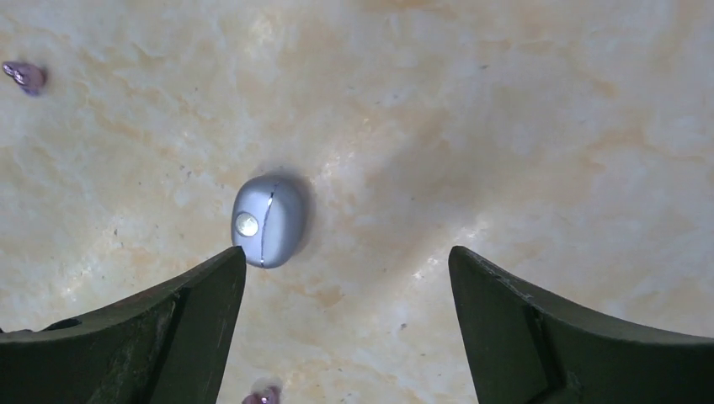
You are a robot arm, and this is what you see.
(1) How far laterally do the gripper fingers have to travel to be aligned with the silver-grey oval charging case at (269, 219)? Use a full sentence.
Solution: Centering the tool tip on the silver-grey oval charging case at (269, 219) calls for a sideways translation of 5.2 cm to the left.
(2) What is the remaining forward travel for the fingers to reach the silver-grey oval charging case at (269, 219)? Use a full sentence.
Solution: Looking down the gripper's axis, the fingertips are behind the silver-grey oval charging case at (269, 219) by 6.3 cm.
